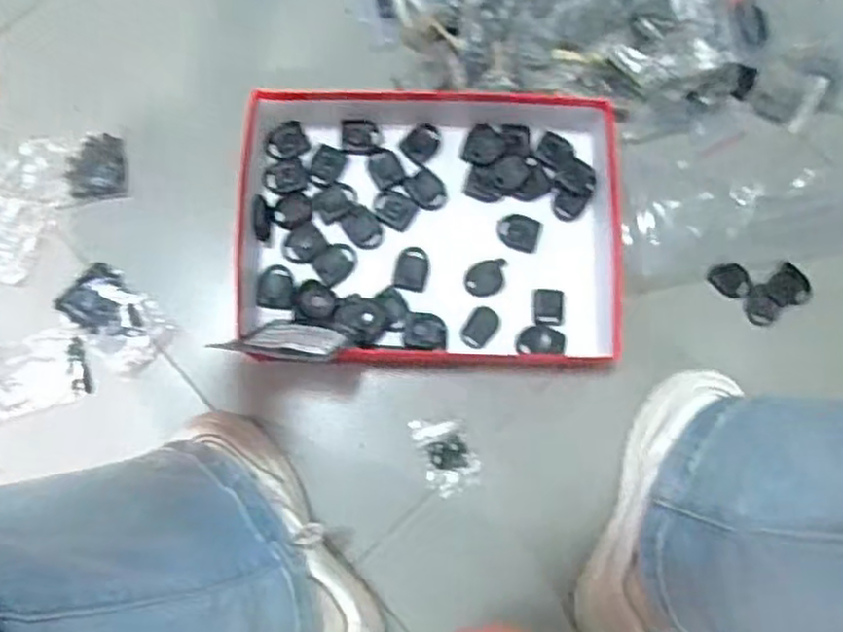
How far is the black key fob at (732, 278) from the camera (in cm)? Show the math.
Edges: (707, 281), (751, 281)
True size ≈ 4.1 cm
Size in the image = 751 − 707 = 44 px
Focal length ≈ 700 px
Distance = focal length × true size ÷ size in the image = 700 × 4.1 ÷ 44 = 65.2 cm
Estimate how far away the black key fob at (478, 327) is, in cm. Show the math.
Edges: (492, 310), (467, 345)
True size ≈ 3.9 cm
Size in the image = √((492 − 467)² + (345 − 310)²) = 43 px
Distance = focal length × true size ÷ size in the image = 700 × 3.9 ÷ 43 = 63.5 cm
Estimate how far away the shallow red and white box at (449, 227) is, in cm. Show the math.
Edges: (236, 227), (621, 227)
True size ≈ 34.0 cm
Size in the image = 621 − 236 = 385 px
Distance = focal length × true size ÷ size in the image = 700 × 34.0 ÷ 385 = 61.8 cm
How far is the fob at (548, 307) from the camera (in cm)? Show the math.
Edges: (548, 289), (548, 325)
True size ≈ 3.3 cm
Size in the image = 325 − 289 = 36 px
Distance = focal length × true size ÷ size in the image = 700 × 3.3 ÷ 36 = 64.2 cm
